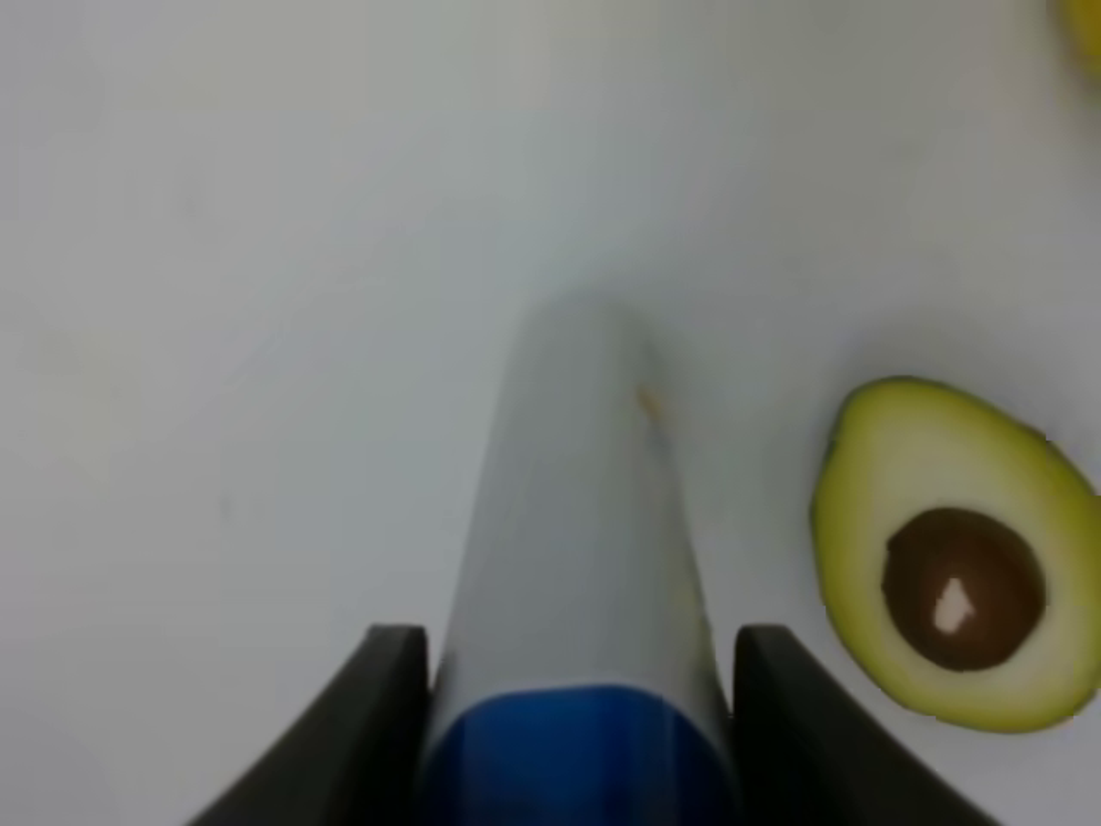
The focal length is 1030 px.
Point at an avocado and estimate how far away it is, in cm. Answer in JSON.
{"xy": [957, 525], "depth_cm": 23.3}
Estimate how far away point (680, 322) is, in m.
0.265
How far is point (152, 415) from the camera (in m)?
0.269
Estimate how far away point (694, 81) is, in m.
0.244
